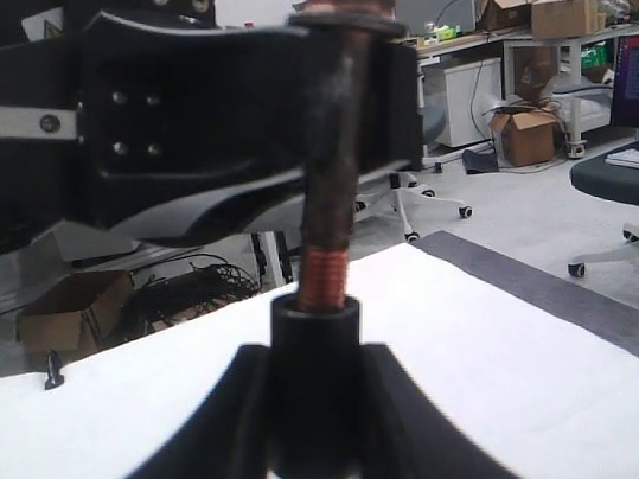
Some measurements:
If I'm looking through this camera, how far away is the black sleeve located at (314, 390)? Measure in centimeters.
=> It's about 10.5 cm away.
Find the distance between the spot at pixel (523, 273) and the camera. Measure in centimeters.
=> 75.4 cm, roughly.
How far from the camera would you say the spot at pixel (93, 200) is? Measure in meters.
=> Estimated at 0.143 m.
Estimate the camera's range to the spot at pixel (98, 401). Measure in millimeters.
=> 649 mm from the camera.
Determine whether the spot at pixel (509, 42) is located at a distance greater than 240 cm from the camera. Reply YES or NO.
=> YES
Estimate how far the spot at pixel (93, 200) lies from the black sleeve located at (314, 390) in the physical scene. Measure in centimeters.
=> I'd say 7.6 cm.
